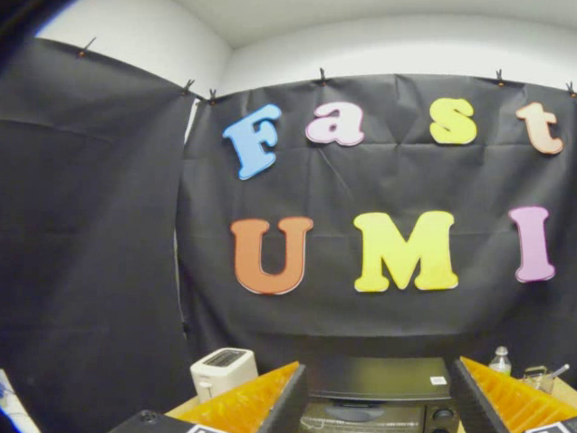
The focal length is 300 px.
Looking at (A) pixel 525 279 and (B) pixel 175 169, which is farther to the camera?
(B) pixel 175 169

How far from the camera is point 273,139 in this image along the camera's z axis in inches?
47.72

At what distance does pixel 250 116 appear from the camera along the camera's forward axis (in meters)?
1.30

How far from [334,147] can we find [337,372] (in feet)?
2.97

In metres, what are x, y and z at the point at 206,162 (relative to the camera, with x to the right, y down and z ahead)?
(-0.371, -0.272, 1.254)

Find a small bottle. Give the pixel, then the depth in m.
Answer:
(500,360), 0.477 m

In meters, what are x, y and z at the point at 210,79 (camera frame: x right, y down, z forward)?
(-0.525, -0.924, 1.545)

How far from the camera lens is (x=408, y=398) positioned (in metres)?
0.38

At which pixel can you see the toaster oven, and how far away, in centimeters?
(379,414), 37.9 centimeters

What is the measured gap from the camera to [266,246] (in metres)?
1.05

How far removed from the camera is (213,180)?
3.987 ft

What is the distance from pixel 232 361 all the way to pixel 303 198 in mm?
670

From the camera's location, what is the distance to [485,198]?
879 millimetres

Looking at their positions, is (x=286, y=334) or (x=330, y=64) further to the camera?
(x=330, y=64)

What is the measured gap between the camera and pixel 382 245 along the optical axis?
93.7 cm

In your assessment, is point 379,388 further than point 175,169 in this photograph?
No

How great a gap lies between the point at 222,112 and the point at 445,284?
4.299ft

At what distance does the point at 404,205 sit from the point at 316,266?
38.9 cm

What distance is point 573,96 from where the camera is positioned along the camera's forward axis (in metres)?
0.87

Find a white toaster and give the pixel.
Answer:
(224, 370)
